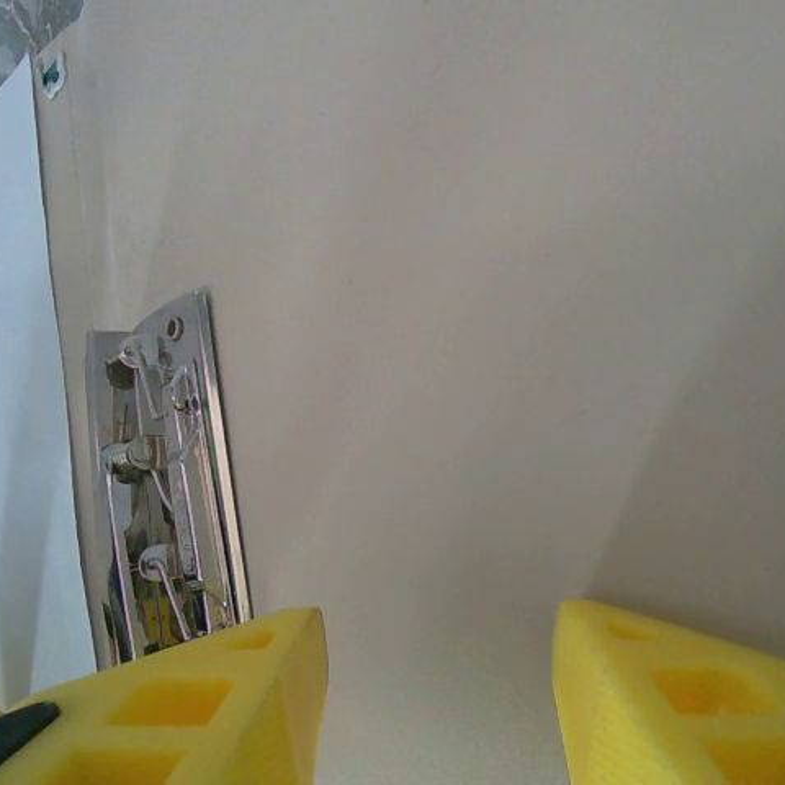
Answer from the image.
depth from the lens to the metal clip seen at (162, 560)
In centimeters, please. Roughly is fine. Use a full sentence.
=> The metal clip seen at (162, 560) appears at a camera distance of 14 cm.
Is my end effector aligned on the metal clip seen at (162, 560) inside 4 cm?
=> No.
